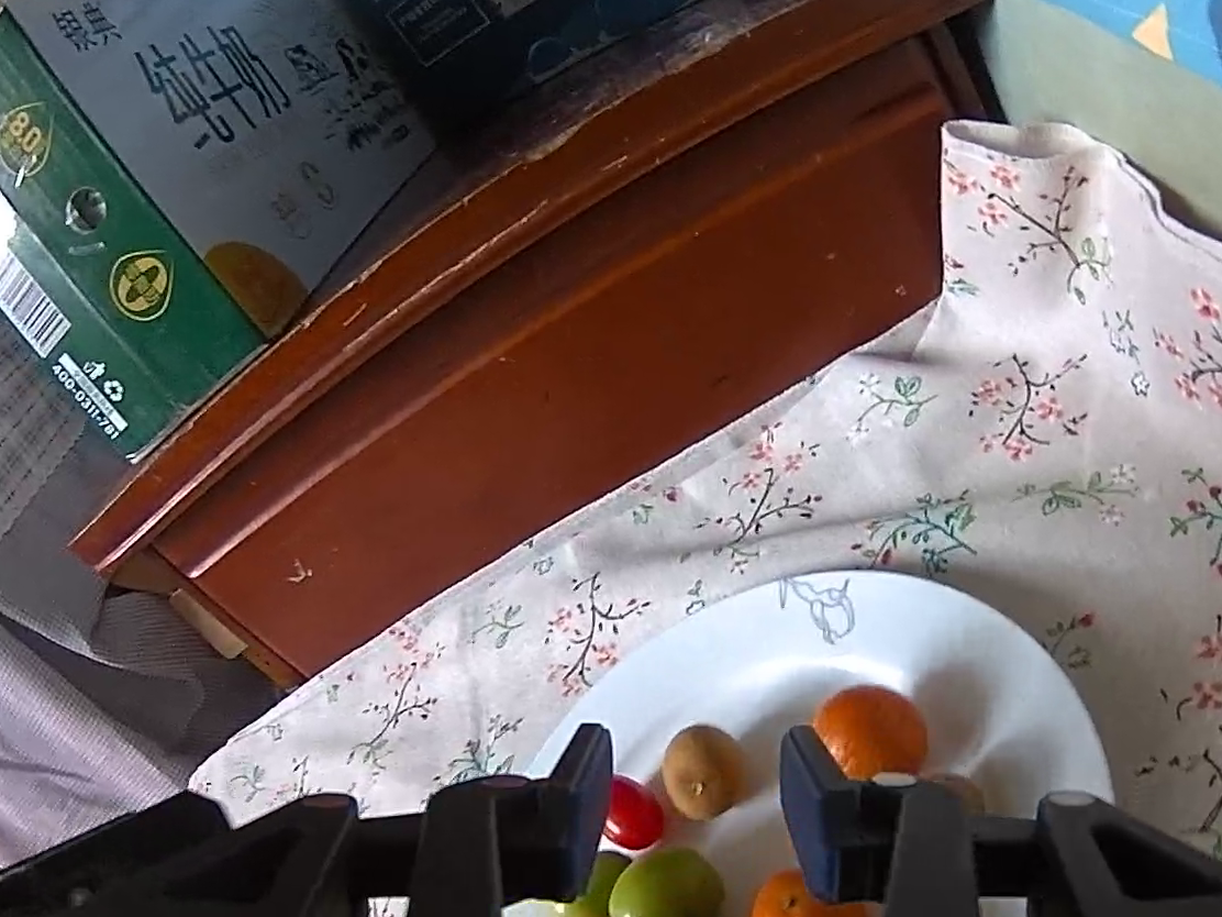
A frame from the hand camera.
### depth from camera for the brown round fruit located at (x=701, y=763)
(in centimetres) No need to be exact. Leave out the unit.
24

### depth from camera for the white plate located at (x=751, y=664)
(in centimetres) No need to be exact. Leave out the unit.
28

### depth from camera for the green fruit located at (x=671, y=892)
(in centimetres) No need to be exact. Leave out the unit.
21

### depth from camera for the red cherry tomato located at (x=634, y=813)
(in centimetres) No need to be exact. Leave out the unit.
25

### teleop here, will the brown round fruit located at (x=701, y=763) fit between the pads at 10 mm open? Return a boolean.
False

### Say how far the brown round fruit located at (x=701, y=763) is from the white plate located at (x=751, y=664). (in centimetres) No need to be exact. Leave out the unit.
5

